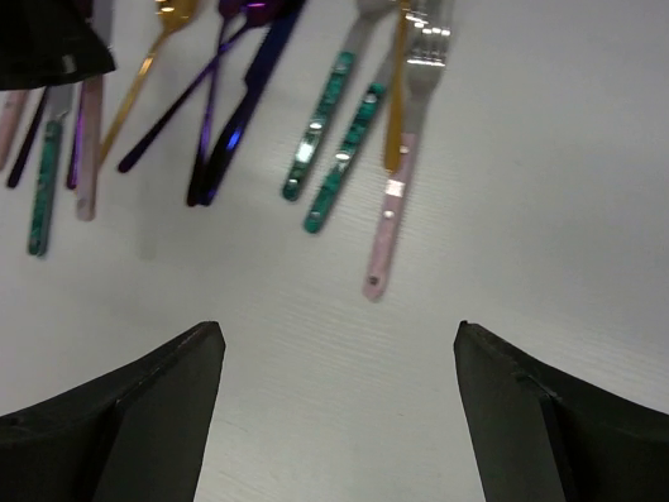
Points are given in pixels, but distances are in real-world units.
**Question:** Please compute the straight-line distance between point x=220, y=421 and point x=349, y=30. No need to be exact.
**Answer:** Somewhere around 30 cm.

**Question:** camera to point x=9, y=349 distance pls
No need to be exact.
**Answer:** Roughly 40 cm.

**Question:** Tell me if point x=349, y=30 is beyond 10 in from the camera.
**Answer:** Yep.

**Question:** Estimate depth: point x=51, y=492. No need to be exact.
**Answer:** It's 6 cm away.

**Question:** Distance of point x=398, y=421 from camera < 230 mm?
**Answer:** Nope.

